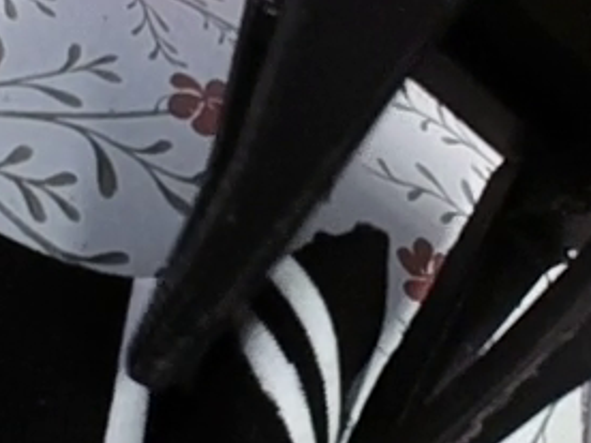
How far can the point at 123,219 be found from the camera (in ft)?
0.42

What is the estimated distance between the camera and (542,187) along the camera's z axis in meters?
0.13

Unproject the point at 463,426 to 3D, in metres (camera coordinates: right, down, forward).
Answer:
(0.024, 0.028, 0.097)

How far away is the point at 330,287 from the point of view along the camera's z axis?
0.375 feet

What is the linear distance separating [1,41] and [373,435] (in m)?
0.10

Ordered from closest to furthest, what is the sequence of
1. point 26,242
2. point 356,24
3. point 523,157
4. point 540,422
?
1. point 356,24
2. point 26,242
3. point 523,157
4. point 540,422

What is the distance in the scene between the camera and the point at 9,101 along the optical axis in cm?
12.7

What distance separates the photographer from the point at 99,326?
4.29 inches

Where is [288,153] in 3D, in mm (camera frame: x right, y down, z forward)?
(-1, -8, 85)

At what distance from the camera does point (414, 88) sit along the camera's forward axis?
0.671 ft

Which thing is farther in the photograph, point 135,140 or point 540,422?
point 540,422

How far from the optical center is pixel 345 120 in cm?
8.4

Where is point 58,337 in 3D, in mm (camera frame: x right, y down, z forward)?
(-35, 17, 105)

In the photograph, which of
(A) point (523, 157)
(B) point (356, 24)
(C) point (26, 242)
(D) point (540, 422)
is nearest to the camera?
(B) point (356, 24)

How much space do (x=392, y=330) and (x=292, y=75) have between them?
82 millimetres

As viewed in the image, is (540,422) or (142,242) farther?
(540,422)

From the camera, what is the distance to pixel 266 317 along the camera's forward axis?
95 millimetres

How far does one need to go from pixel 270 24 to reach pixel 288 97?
44mm

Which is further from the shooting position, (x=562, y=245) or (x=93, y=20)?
(x=93, y=20)

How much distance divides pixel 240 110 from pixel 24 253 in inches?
1.62

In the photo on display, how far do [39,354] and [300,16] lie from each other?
0.06 meters

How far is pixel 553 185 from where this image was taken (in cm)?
12.6

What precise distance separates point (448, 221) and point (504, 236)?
0.05m
